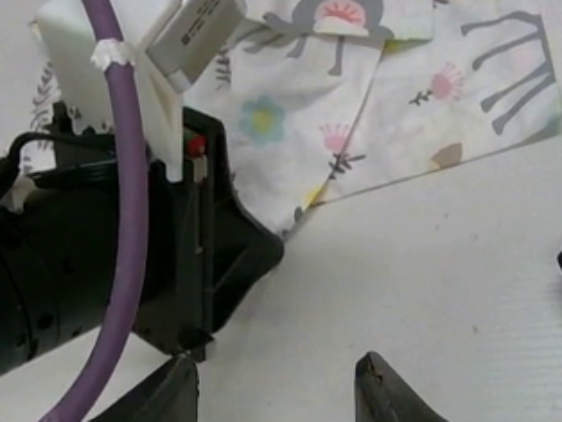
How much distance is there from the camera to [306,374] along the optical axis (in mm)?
331

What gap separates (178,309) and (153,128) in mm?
74

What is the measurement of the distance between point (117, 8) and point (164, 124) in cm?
3.7

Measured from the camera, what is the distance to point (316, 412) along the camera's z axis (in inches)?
12.62

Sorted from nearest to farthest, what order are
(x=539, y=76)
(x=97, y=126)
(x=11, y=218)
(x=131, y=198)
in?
(x=131, y=198), (x=11, y=218), (x=97, y=126), (x=539, y=76)

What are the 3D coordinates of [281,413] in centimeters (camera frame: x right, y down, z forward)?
(0.0, 9.6, 32.9)

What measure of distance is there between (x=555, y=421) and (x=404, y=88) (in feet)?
0.605

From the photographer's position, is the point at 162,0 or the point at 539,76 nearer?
the point at 162,0

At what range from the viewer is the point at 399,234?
34.0cm

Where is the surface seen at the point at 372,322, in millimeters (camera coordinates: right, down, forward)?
(43, 52, 327)

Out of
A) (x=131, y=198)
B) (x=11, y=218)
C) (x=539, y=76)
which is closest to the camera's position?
(x=131, y=198)

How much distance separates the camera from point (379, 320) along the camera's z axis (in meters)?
0.325

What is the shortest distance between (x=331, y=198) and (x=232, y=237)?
70mm

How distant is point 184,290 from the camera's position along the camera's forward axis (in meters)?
0.267

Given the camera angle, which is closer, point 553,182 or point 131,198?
point 131,198

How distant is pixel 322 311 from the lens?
0.342 m

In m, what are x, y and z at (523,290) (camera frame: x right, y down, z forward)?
(0.104, 0.034, 0.300)

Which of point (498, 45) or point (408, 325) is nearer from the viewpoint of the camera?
point (408, 325)

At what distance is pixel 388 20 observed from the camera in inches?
15.62

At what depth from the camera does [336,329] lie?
1.096 feet

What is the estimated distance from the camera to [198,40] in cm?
23.2

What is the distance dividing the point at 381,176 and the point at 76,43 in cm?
17.9

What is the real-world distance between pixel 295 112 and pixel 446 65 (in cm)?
8.5
